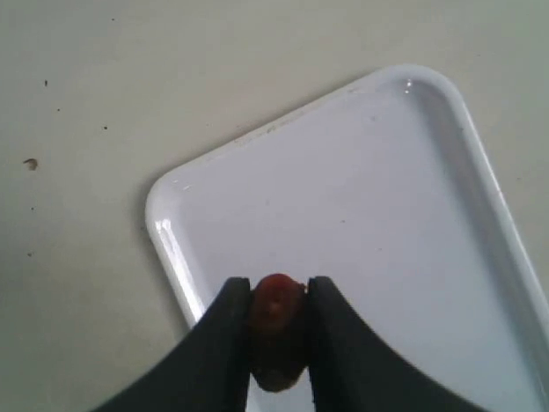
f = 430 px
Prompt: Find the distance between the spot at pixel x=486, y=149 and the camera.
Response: I'd say 216 mm.

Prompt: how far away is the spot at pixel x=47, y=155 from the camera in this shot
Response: That's 302 mm.

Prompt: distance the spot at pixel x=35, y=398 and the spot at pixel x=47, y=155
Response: About 193 mm, straight-line.

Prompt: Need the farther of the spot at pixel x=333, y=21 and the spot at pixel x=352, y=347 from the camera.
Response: The more distant is the spot at pixel x=333, y=21.

